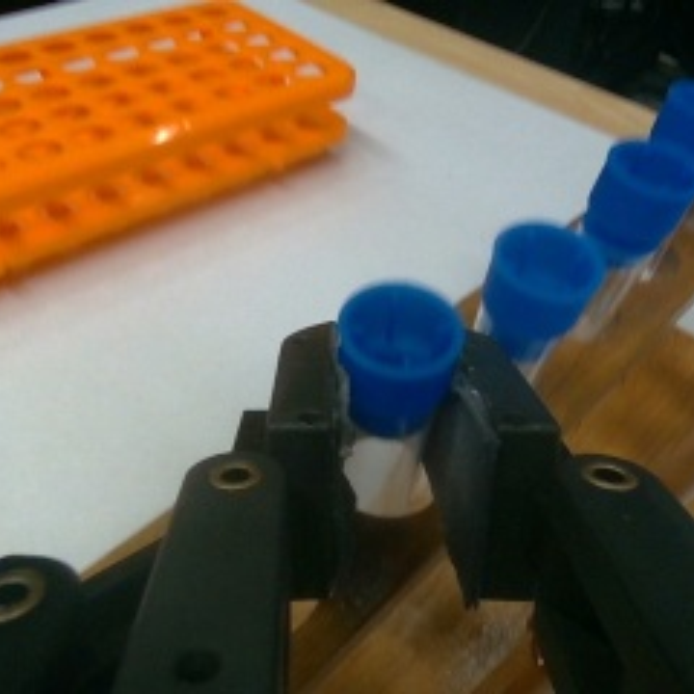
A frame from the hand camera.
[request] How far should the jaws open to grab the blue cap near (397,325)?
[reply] Best guess: 1.4 cm.
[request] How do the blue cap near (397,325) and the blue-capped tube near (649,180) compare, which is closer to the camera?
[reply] That would be the blue cap.
